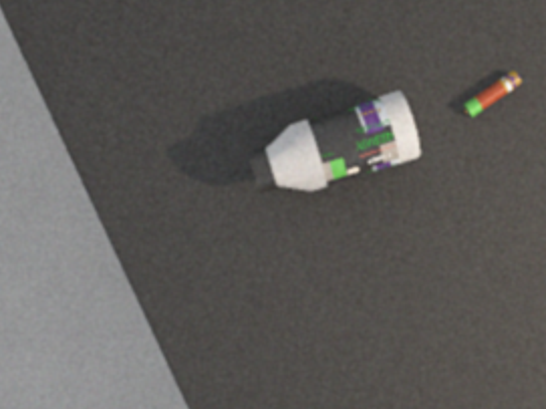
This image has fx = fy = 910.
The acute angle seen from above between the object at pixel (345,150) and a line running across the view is 17 degrees.
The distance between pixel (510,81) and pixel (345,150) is 0.137 m.
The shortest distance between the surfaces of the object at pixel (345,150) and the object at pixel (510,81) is 0.044 m.
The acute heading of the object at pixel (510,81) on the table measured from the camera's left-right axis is 34 degrees.
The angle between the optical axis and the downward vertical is 5 degrees.
